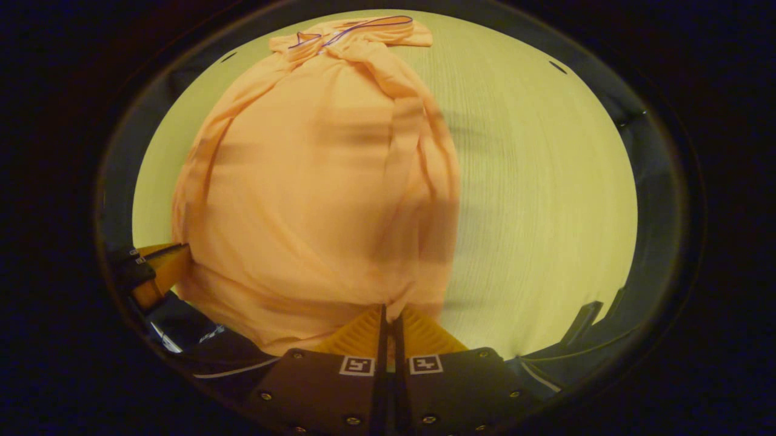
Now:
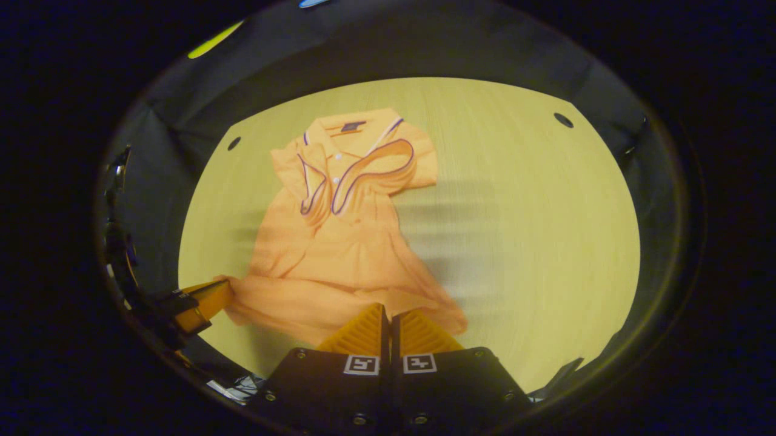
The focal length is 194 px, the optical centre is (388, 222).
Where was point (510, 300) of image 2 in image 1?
[520, 143]
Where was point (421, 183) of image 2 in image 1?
[415, 43]
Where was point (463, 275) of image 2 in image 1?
[460, 101]
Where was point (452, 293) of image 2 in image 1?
[449, 113]
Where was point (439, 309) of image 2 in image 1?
[434, 119]
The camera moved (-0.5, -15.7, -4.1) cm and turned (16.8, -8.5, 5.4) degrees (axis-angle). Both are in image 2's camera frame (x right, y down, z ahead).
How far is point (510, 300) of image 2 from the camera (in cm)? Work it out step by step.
Match in image 1: (520, 143)
Lens distortion: too large to triangulate
Depth ≈ 17.8 cm
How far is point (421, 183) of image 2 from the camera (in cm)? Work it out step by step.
Match in image 1: (415, 43)
Lens distortion: too large to triangulate
Depth ≈ 24.9 cm
